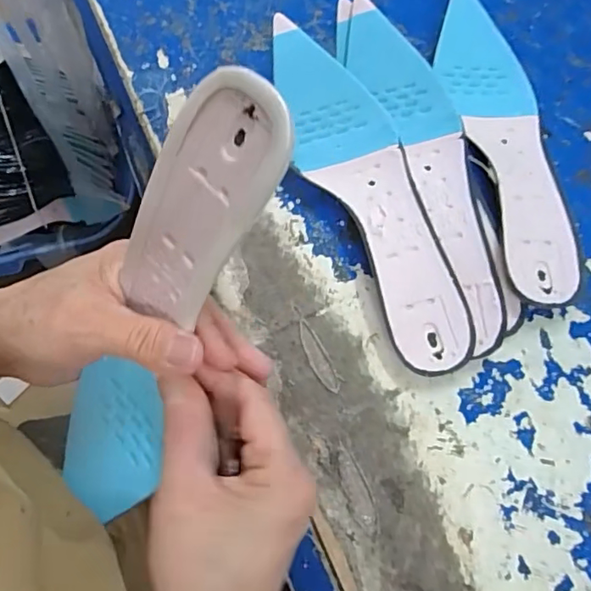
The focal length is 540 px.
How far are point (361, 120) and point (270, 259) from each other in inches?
4.58

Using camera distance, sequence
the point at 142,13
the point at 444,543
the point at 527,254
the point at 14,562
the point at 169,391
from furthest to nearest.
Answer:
1. the point at 142,13
2. the point at 527,254
3. the point at 444,543
4. the point at 169,391
5. the point at 14,562

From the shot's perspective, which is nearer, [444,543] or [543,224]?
[444,543]

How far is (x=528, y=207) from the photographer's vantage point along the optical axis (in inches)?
14.19

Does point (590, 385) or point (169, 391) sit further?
point (590, 385)

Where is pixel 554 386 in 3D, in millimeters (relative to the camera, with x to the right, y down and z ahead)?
(157, 54, 343)

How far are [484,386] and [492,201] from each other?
122 mm

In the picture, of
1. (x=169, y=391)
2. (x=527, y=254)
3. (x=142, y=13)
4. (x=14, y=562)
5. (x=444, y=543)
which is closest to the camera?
(x=14, y=562)

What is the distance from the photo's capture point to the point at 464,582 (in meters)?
0.309

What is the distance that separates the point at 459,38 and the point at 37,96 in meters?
0.648

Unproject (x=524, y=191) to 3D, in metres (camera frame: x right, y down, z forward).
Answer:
(0.152, -0.070, 0.365)

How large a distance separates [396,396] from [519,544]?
100 millimetres

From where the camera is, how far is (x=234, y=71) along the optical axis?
0.190 m

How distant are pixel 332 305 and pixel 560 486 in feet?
0.543

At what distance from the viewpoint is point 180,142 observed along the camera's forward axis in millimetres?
212

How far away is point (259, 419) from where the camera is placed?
0.237 m

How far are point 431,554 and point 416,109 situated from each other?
283mm

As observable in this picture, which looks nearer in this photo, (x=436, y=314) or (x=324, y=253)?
(x=436, y=314)

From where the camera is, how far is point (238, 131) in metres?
0.199

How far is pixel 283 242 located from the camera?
0.375 meters

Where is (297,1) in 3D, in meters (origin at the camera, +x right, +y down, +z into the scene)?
(0.001, -0.257, 0.454)

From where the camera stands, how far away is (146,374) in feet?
0.919

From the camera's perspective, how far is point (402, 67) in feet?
1.233
